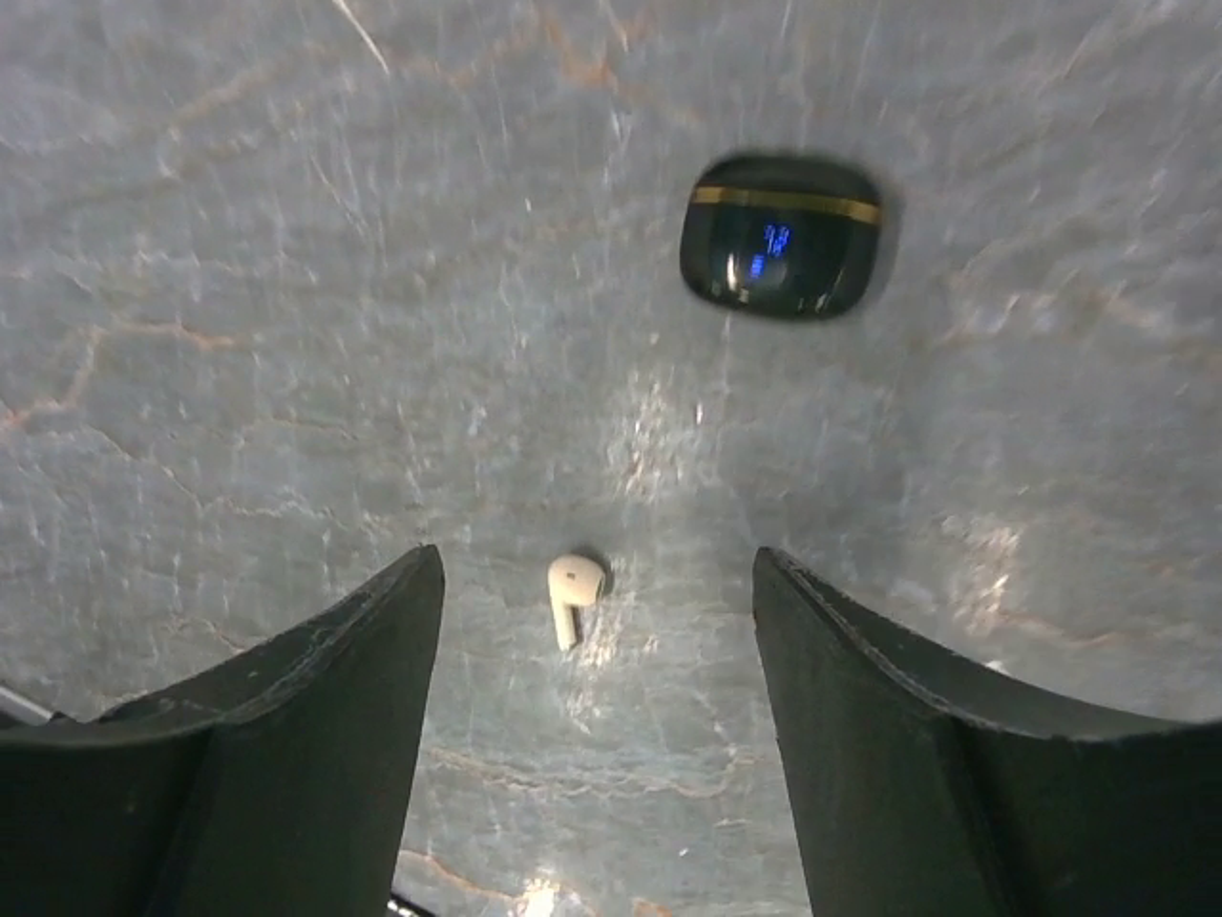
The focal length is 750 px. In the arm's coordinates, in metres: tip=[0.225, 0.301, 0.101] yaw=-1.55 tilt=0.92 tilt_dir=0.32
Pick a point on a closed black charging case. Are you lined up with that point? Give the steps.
Closed black charging case: at (781, 237)
Where the gripper would land, going straight down: (699, 527)
Error right in the image ≈ 0.029 m
Error up in the image ≈ 0.079 m
Image right, in the arm's axes = (cos(yaw), sin(yaw)) = (cos(-1.55), sin(-1.55)) = (0.021, -1.000)
Image up, in the arm's axes = (-sin(yaw), cos(yaw)) = (1.000, 0.021)
Move = error right * image right + error up * image up = 0.029 * (0.021, -1.000) + 0.079 * (1.000, 0.021) = (0.080, -0.027) m
Goal = tip + move = (0.225, 0.301) + (0.080, -0.027) = (0.305, 0.274) m
Distance to move = sqrt(0.080^2 + (-0.027)^2) = 0.084 m
Lined up (within 0.02 m)? 0.084 >= 0.02, so no
